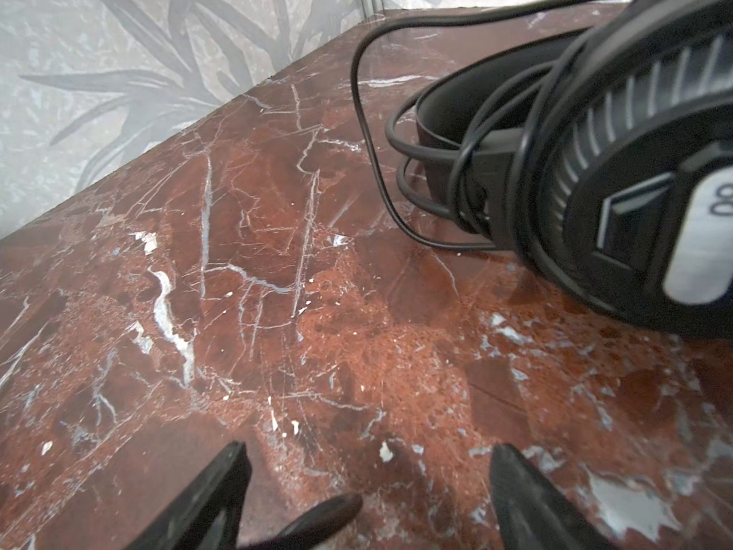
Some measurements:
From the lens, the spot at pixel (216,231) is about 0.259 metres away.
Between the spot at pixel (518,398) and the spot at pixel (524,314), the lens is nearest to the spot at pixel (518,398).
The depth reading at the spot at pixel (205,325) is 0.197 metres.
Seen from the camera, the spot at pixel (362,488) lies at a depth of 0.121 metres.
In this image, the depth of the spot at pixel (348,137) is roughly 0.295 metres.
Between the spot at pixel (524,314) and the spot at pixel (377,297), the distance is 0.072 metres.
